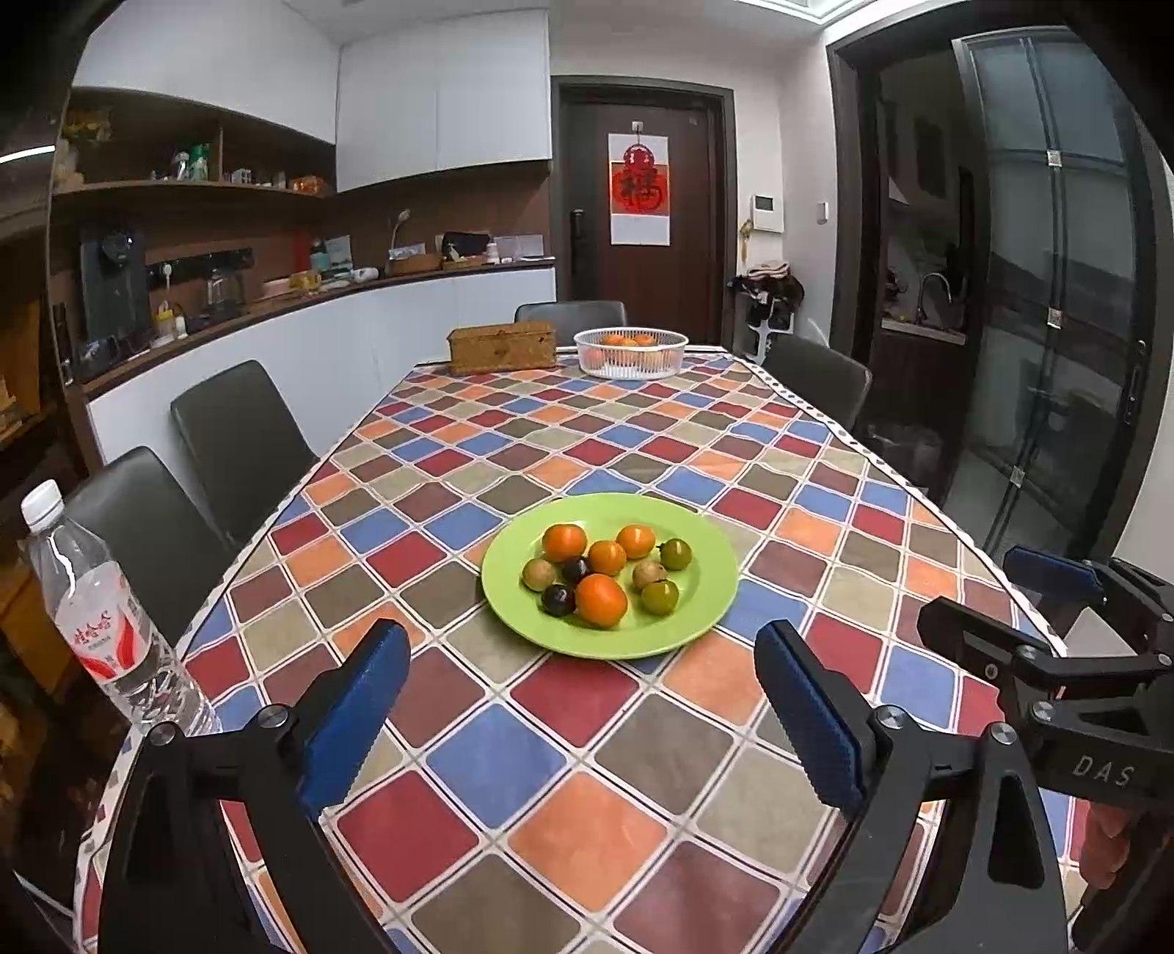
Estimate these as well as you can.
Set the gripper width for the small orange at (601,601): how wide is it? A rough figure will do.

Approx. 4 cm.

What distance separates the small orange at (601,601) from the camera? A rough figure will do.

Approx. 32 cm.

